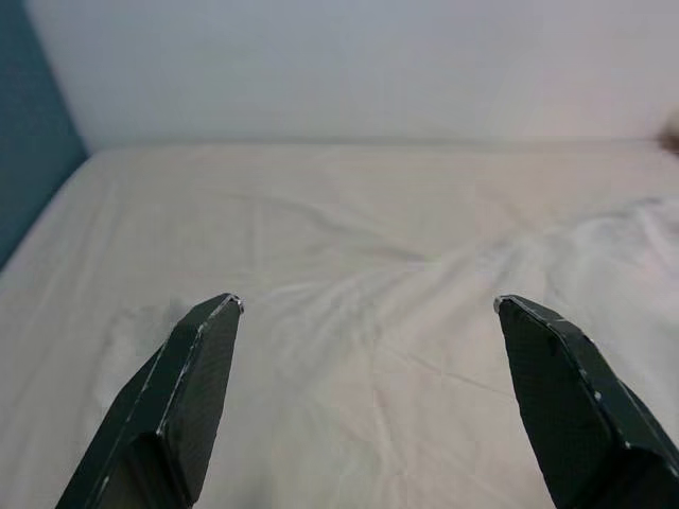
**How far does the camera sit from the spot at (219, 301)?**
10.3 centimetres.

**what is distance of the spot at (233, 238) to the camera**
70.0 centimetres.

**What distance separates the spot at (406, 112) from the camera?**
88.6 centimetres.

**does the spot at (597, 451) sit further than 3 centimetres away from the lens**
Yes.

